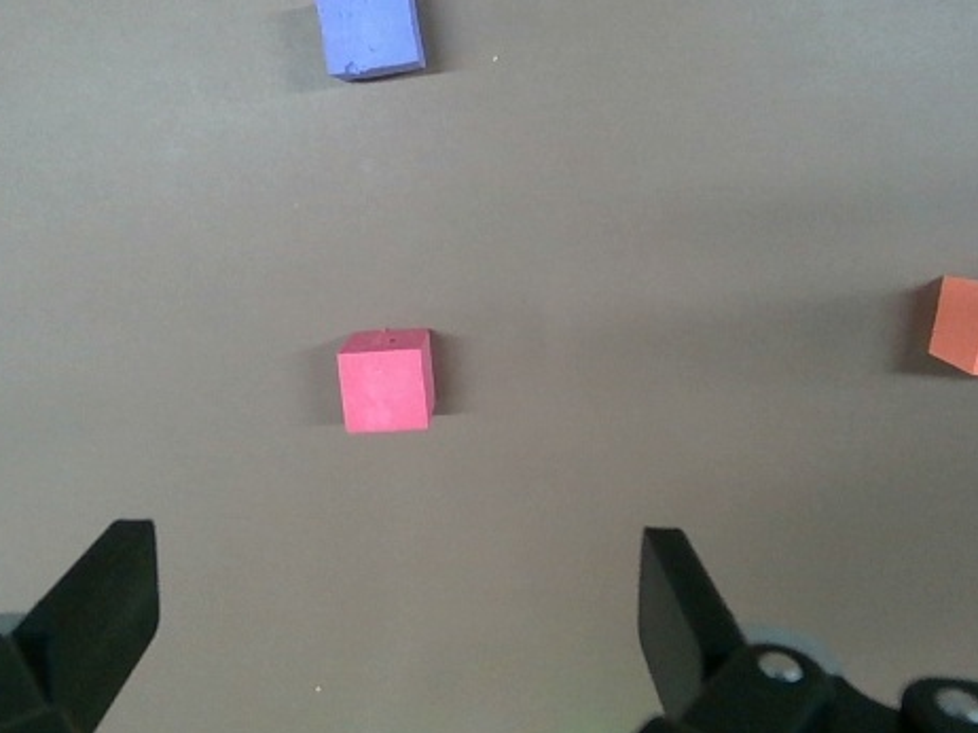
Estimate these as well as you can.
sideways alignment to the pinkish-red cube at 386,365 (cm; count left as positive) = 3.5
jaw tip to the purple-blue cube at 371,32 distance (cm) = 43.2
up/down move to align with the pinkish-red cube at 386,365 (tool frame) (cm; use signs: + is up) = -4.4
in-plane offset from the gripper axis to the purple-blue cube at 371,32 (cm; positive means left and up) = (4.3, 18.0)
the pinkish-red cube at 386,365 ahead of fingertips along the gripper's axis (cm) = 40.2
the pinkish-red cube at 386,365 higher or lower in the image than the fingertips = higher
